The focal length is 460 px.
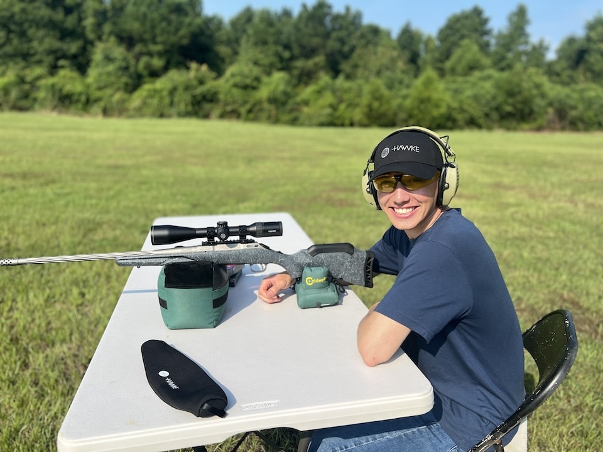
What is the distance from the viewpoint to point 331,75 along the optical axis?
59875 mm

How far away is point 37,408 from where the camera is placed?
305cm

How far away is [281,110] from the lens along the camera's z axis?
40.2 m

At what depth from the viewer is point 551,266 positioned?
6.06 meters

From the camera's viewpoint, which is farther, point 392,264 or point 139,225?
point 139,225

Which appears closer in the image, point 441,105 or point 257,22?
point 441,105

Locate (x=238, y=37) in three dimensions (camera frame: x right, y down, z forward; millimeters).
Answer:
(-8989, -26789, 65938)

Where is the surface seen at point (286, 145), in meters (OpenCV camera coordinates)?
(-0.71, -3.68, 21.30)

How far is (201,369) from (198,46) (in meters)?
58.7

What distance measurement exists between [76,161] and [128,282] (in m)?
12.6

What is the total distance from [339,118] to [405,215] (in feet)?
130

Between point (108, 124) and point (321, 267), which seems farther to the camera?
point (108, 124)

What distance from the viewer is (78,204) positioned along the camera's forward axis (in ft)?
27.6

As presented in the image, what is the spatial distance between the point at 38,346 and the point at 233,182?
27.5 ft

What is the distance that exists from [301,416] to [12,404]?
260cm

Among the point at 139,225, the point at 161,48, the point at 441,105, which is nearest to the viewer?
the point at 139,225

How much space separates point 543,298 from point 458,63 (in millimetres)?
62416

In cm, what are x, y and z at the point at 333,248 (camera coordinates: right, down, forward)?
(15, 10, 213)

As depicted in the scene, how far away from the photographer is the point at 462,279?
1688mm

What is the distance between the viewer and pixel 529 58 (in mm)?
69812

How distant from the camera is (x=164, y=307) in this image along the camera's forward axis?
6.10 feet

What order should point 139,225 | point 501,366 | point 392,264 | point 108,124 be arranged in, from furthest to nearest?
point 108,124, point 139,225, point 392,264, point 501,366

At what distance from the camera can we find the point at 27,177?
34.9 feet
